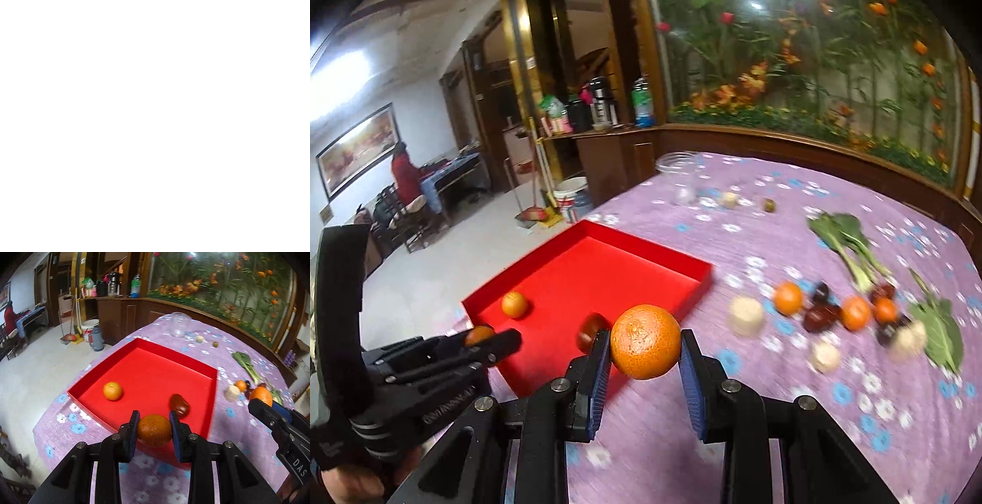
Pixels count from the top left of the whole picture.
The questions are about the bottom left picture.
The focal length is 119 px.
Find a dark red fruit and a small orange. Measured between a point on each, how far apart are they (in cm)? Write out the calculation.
Dark red fruit: at (179, 405), depth ≈ 18.9 cm
Small orange: at (112, 390), depth ≈ 19.0 cm
Difference across the image ≈ 11.3 cm
Depth difference = 19.0 - 18.9 = 0.1 cm
Straight-line distance = √(difference across the image² + depth difference²) = √(11.3² + 0.1²) = 11.3 cm
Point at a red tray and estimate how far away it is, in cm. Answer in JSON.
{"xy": [210, 392], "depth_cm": 24.9}
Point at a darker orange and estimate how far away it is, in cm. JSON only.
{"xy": [154, 430], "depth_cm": 9.4}
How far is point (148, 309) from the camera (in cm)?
125.2
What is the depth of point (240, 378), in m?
0.32
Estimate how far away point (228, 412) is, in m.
0.22
